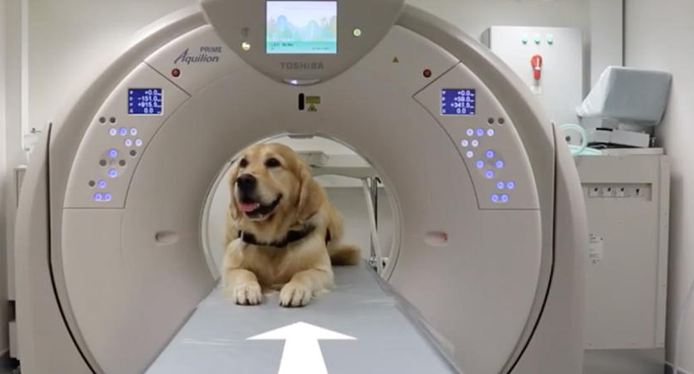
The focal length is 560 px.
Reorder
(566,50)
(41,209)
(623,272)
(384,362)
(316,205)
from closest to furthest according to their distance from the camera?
(384,362)
(41,209)
(316,205)
(623,272)
(566,50)

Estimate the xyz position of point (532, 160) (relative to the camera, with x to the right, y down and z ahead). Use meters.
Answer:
(0.39, -0.06, 1.19)

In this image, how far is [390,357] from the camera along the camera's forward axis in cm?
90

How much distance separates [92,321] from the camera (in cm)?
112

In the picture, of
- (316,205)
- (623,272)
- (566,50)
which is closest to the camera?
(316,205)

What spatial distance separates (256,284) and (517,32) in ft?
9.63

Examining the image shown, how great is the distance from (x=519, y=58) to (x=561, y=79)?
1.04 feet

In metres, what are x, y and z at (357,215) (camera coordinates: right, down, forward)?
(0.07, 0.19, 3.85)

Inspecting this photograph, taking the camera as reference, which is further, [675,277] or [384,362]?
[675,277]

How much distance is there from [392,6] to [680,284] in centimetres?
262

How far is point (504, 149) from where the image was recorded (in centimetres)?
119

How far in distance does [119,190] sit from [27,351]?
1.20 feet

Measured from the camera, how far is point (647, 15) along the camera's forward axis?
3416mm

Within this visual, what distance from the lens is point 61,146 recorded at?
3.68ft

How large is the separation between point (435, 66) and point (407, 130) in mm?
147

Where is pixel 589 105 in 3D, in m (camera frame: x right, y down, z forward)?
(1.43, -0.48, 3.40)

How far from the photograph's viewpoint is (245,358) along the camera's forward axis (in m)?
0.88

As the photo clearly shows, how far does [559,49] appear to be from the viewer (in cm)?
367

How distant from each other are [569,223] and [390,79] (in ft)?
1.55

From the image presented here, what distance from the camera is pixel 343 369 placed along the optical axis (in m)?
0.85

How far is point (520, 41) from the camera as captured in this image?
3634 millimetres

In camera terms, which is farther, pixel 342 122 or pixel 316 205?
pixel 316 205
